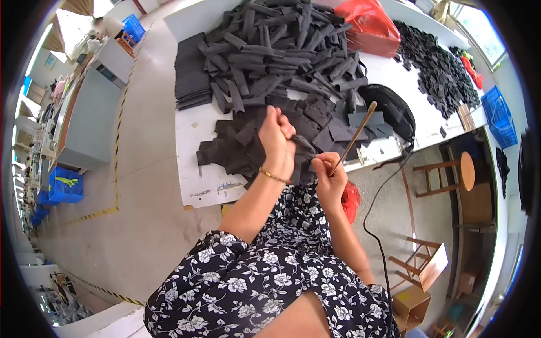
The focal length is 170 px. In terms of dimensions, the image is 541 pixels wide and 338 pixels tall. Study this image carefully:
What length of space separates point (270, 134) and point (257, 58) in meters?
0.324

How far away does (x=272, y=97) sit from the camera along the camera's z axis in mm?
559

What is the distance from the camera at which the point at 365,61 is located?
23.40 inches

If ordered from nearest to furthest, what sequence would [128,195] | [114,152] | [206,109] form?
[206,109], [128,195], [114,152]

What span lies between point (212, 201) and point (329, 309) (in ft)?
1.508

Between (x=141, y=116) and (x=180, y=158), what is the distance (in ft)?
4.936

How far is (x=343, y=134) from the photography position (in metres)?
0.509

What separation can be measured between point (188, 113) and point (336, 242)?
0.666 metres

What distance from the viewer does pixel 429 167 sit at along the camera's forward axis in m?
1.148

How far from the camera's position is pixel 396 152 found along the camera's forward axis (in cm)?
52.7

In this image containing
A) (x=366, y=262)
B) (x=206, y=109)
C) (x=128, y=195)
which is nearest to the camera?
(x=366, y=262)

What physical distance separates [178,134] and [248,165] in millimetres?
324

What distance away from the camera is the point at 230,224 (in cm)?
36.8

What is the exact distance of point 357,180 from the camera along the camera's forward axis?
1.292 m

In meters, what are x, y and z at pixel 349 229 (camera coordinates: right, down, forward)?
(0.189, 0.136, 0.359)

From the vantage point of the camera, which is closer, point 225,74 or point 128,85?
point 225,74

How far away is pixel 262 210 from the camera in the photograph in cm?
35.1

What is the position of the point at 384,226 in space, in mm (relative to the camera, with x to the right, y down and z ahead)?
(1010, 477, 1216)

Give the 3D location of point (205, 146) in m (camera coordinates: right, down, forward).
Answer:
(-0.216, -0.086, 0.562)

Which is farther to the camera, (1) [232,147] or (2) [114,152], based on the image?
(2) [114,152]

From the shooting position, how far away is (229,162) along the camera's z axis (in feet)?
1.758

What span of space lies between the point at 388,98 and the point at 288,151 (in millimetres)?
497
